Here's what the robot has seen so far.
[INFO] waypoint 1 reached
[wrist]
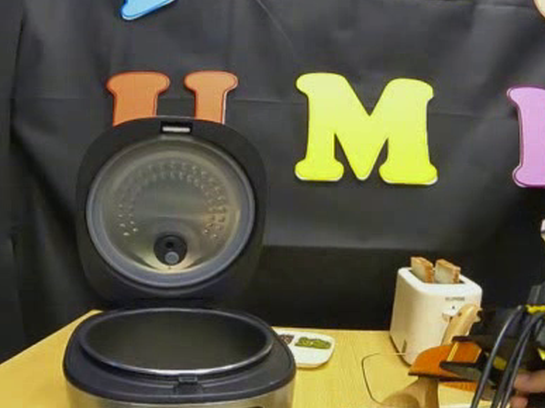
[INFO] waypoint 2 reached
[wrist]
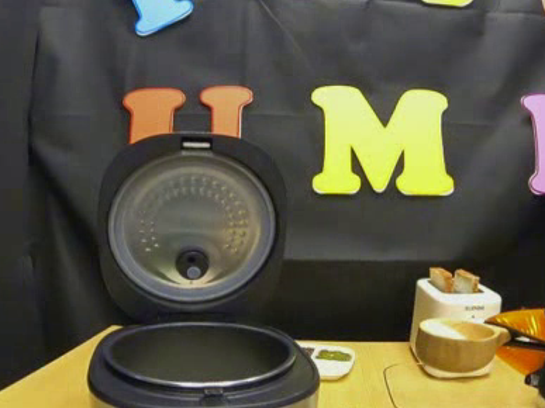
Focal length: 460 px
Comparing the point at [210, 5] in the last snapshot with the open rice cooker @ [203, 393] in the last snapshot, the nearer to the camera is the open rice cooker @ [203, 393] in the last snapshot.
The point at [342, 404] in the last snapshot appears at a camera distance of 22.5 inches.
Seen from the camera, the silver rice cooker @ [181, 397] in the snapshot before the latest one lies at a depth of 12.3 inches.
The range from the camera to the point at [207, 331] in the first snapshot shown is 18.5 inches.
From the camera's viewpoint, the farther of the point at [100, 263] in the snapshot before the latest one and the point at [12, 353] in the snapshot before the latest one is the point at [12, 353] in the snapshot before the latest one.
